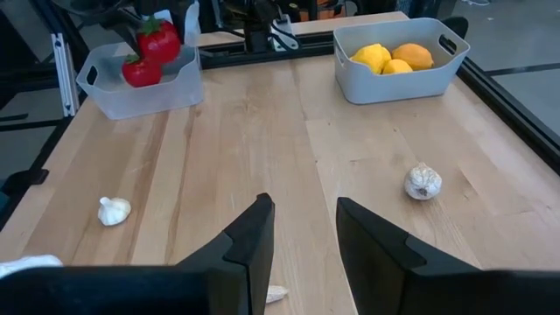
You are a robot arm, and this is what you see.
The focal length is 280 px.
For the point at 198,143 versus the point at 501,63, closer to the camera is the point at 198,143.
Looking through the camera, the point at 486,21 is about 254.1 cm away.
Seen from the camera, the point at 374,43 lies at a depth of 53.9 cm.
